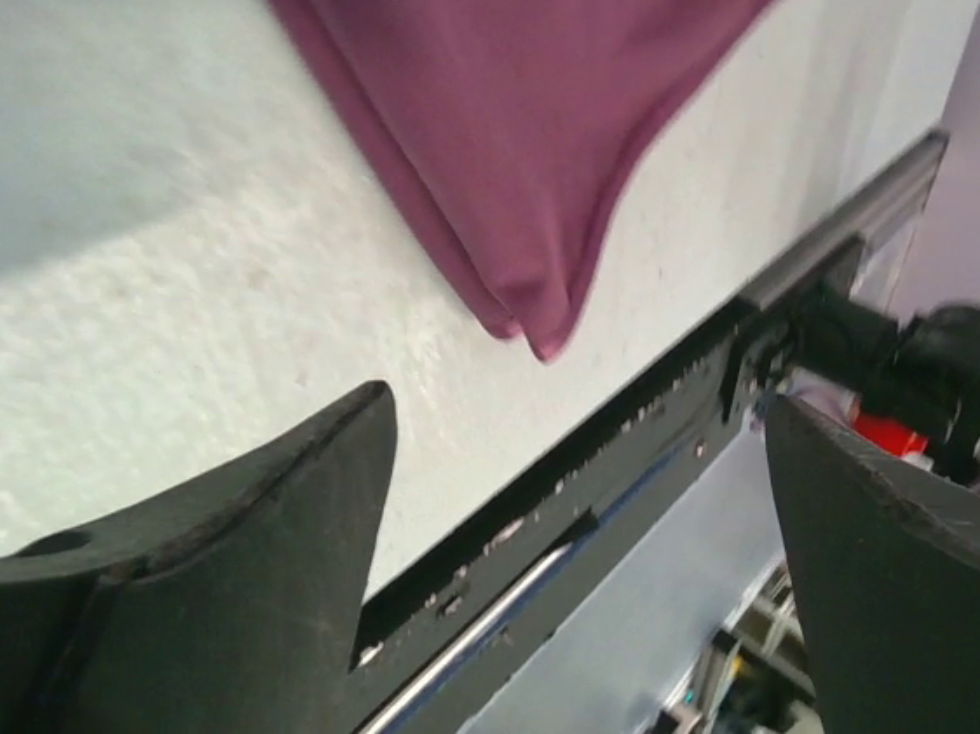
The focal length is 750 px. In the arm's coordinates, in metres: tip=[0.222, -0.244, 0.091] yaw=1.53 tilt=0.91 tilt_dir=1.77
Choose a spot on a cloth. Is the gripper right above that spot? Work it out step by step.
Cloth: at (517, 27)
Going straight down, the gripper lands at: (319, 255)
Gap right in the picture: about 0.071 m
Gap up in the picture: about 0.039 m
Picture right, in the arm's axes = (cos(yaw), sin(yaw)) = (cos(1.53), sin(1.53)) = (0.041, 0.999)
Picture up, in the arm's axes = (-sin(yaw), cos(yaw)) = (-0.999, 0.041)
Move = gap right * picture right + gap up * picture up = 0.071 * (0.041, 0.999) + 0.039 * (-0.999, 0.041) = (-0.036, 0.073) m
Target = tip + move = (0.222, -0.244) + (-0.036, 0.073) = (0.186, -0.171) m
Distance to move = sqrt((-0.036)^2 + 0.073^2) = 0.081 m
Lined up (within 0.02 m)? 0.081 >= 0.02, so no
